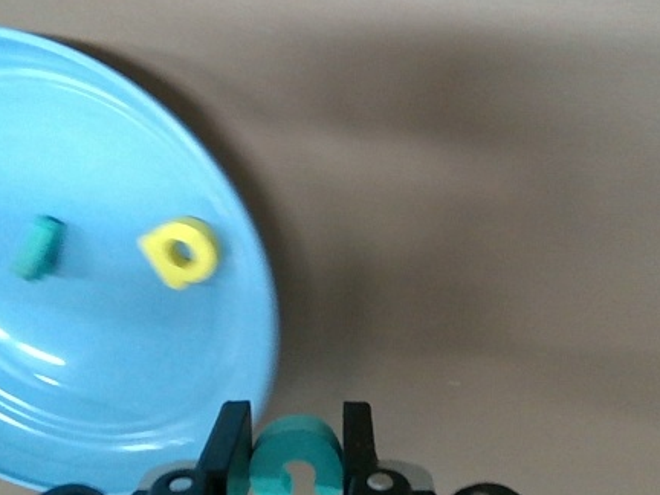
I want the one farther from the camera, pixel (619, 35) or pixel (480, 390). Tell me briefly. Pixel (480, 390) lies farther out.
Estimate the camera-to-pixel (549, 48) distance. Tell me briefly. I'd estimate 0.178 m.
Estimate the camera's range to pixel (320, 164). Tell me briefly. Close to 0.208 m.
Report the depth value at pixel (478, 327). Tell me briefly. The depth is 0.224 m.
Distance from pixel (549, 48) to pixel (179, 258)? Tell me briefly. It comes to 0.148 m.
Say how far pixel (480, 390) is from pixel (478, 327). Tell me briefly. approx 0.029 m
